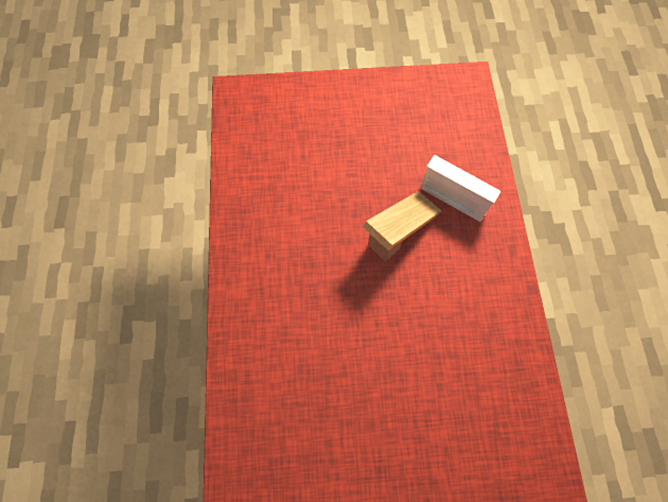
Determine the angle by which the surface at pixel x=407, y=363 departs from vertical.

90 degrees

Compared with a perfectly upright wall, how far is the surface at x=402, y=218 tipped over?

56 degrees

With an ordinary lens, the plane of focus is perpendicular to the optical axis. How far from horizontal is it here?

20 degrees

